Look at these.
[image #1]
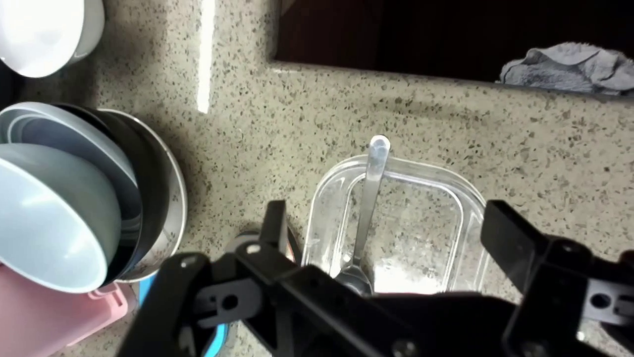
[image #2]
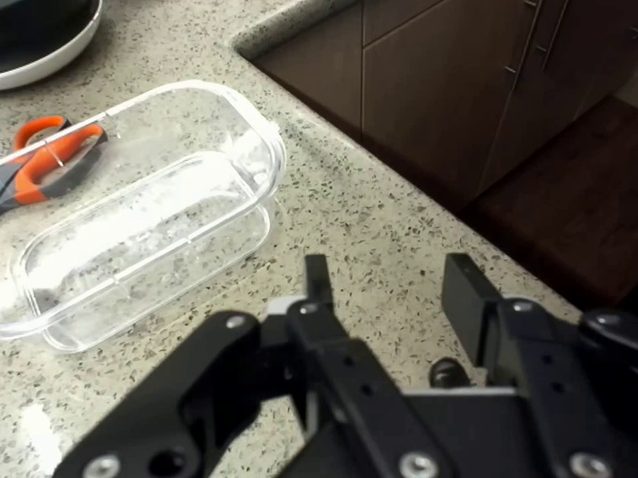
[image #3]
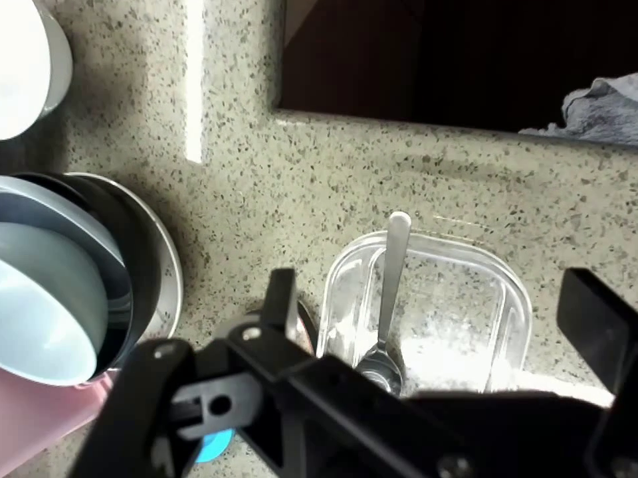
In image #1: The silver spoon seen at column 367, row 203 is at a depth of 0.269 meters.
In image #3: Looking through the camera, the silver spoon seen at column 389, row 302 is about 0.320 meters away.
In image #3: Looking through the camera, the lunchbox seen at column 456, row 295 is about 0.349 meters away.
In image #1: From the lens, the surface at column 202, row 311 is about 0.108 meters away.
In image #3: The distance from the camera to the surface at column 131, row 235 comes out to 0.384 meters.
